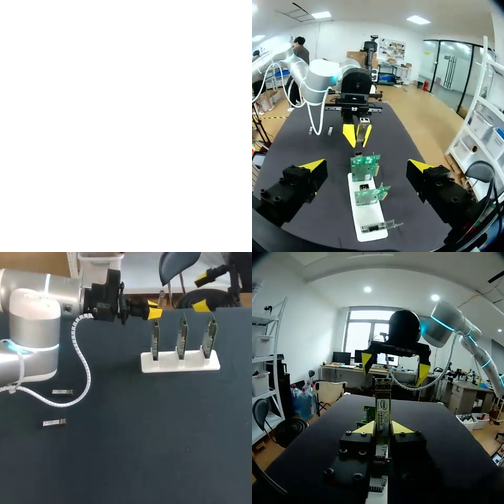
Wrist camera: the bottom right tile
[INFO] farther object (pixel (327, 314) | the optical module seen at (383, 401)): pixel (327, 314)
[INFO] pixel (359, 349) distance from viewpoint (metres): 3.23
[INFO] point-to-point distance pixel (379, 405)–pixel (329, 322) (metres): 3.36
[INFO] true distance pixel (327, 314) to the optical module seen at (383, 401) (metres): 3.30
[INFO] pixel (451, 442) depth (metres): 0.29
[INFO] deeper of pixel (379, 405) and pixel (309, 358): pixel (309, 358)
